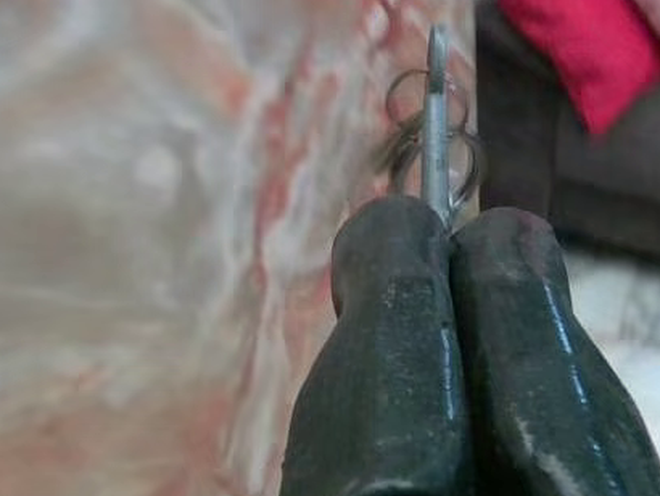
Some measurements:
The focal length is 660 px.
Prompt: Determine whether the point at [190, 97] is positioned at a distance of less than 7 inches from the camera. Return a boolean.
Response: false

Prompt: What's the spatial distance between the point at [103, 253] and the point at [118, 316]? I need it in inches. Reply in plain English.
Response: Straight line: 1.3 inches.

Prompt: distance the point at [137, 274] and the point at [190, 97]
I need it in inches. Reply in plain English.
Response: About 3.5 inches apart.

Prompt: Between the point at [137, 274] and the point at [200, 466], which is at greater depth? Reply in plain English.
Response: The point at [200, 466] sits farther back.

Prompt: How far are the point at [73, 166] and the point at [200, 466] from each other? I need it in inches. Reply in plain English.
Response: It's about 7.7 inches.

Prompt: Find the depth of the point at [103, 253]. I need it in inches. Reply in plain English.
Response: 11.8 inches, roughly.

